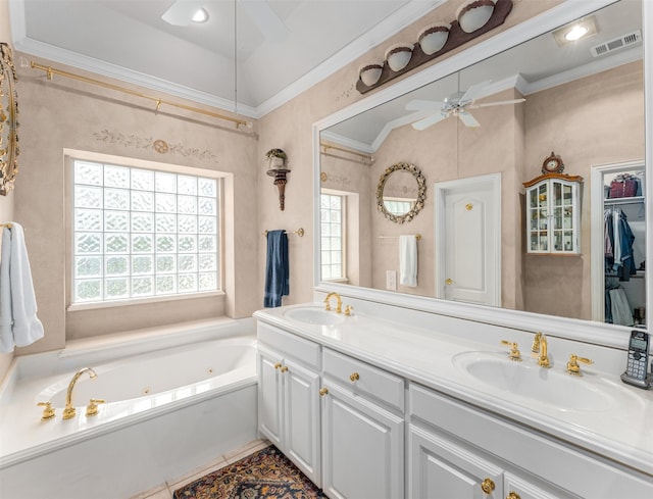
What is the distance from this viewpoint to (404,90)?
1.88 metres

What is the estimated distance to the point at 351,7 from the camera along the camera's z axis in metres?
2.01

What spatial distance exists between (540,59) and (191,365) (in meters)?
3.13

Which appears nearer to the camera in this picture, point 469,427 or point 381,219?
point 469,427

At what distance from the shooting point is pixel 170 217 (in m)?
3.08

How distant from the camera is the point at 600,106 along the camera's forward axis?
3.90 feet

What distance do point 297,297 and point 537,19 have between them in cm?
235

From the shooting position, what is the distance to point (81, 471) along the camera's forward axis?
161cm

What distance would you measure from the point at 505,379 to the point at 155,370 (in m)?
2.56

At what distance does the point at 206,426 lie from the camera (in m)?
2.03

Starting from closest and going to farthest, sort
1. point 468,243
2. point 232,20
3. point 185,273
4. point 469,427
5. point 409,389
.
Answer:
1. point 469,427
2. point 409,389
3. point 468,243
4. point 232,20
5. point 185,273

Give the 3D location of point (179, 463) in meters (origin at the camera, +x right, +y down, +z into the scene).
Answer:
(-0.89, 1.30, 1.90)

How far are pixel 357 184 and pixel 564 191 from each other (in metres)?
1.23

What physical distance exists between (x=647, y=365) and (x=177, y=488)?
2.29m

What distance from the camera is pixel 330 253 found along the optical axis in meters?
2.45

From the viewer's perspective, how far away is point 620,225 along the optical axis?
115 centimetres

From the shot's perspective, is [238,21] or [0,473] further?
[238,21]

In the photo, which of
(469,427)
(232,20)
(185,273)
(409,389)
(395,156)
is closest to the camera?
(469,427)

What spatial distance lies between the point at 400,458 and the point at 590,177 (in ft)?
4.36

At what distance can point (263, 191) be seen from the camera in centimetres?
321

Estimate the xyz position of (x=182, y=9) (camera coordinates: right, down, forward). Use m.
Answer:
(-0.65, -1.09, 1.42)

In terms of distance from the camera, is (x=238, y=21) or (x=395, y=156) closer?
(x=395, y=156)

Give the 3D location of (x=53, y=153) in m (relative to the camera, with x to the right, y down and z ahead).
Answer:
(-1.98, -0.69, 2.27)
